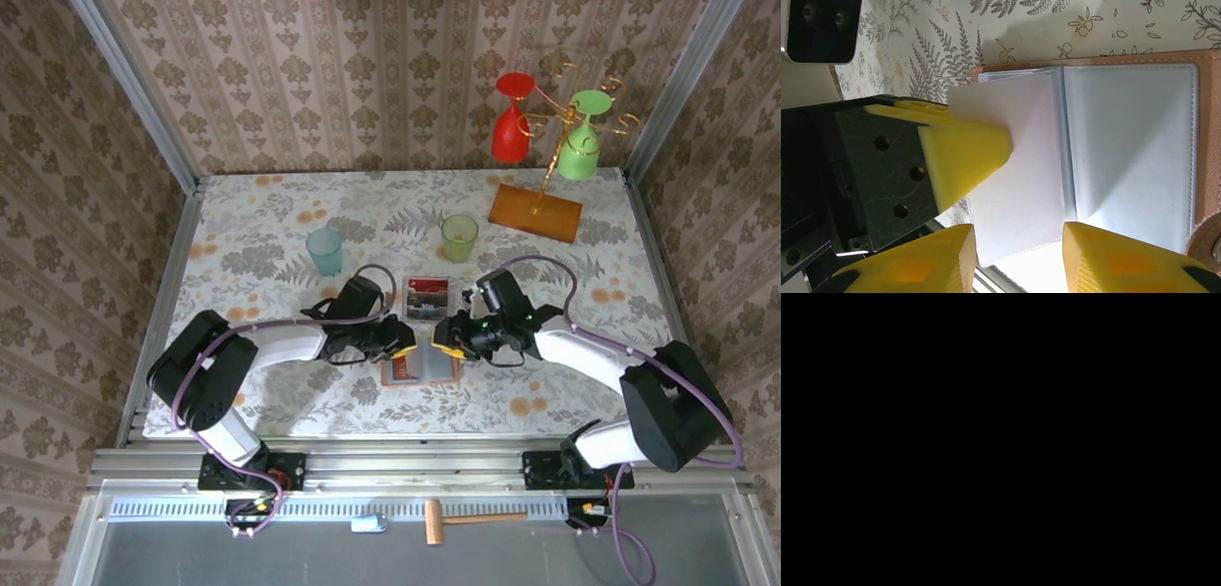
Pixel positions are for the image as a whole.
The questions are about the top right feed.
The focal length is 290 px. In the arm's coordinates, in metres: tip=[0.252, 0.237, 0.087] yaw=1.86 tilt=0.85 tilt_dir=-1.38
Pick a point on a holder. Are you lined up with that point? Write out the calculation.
Holder: pixel (1216, 96)
Going straight down, the gripper lands at: (1126, 166)
Error right in the picture ≈ 0.028 m
Error up in the picture ≈ 0.039 m
Picture right, in the arm's axes = (cos(yaw), sin(yaw)) = (cos(1.86), sin(1.86)) = (-0.285, 0.958)
Picture up, in the arm's axes = (-sin(yaw), cos(yaw)) = (-0.958, -0.285)
Move = error right · picture right + error up · picture up = 0.028 · (-0.285, 0.958) + 0.039 · (-0.958, -0.285) = (-0.045, 0.016) m
Goal = tip + move = (0.252, 0.237) + (-0.045, 0.016) = (0.207, 0.253) m
Distance to move = √((-0.045)² + 0.016²) = 0.048 m
Lined up (within 0.02 m)? 0.048 ≥ 0.02, so no
